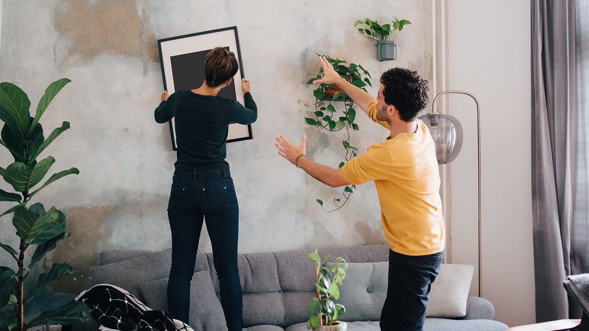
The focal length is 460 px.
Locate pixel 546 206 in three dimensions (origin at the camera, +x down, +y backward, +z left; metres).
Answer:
(0.25, -2.82, -1.53)

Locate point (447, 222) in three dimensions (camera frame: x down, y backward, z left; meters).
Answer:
(0.45, -3.64, -1.20)

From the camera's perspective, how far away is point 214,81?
2410 mm

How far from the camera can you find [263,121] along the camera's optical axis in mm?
3270

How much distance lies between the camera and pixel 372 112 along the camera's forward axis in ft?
7.97

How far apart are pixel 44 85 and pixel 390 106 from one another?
2.22m

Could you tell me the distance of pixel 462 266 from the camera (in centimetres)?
304

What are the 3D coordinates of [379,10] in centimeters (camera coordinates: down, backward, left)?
(-117, -350, -65)

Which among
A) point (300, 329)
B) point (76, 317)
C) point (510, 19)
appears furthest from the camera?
point (510, 19)

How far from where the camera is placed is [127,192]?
9.92ft

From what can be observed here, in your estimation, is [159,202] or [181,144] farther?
[159,202]

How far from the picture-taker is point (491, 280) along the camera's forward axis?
10.8 feet

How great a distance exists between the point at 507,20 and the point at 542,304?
6.27 ft

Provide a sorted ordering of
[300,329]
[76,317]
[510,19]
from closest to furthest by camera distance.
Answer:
[76,317]
[300,329]
[510,19]

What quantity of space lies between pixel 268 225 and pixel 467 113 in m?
1.73

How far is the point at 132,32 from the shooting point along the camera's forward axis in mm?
3045

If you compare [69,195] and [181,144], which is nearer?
[181,144]

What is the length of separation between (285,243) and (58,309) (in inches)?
60.2

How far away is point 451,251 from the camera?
3.64 meters

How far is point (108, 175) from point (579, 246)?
9.53 ft

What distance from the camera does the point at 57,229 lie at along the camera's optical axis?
214 centimetres

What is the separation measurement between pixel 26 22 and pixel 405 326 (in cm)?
286
